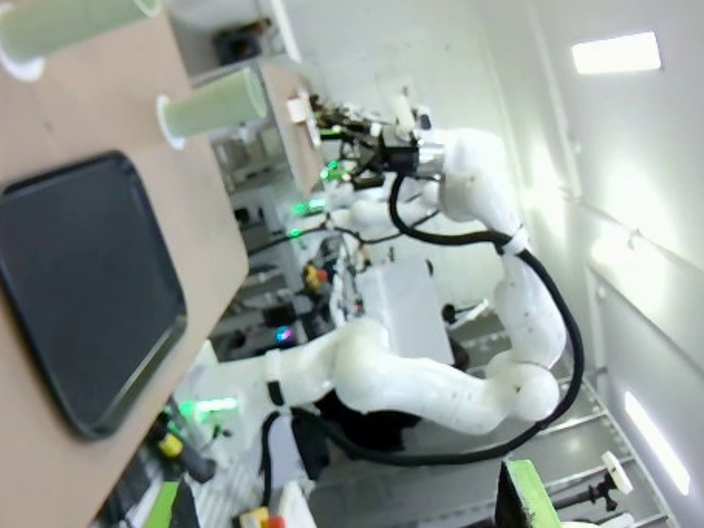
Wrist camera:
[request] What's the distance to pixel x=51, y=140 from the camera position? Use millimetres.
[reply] about 545 millimetres
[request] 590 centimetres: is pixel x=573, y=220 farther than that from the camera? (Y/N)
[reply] N
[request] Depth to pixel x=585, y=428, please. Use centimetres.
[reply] about 398.4 centimetres
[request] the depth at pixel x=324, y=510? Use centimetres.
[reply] about 394.7 centimetres
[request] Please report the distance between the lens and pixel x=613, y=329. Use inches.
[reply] about 160.4 inches
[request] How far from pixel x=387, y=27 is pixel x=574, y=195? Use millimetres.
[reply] about 2278 millimetres
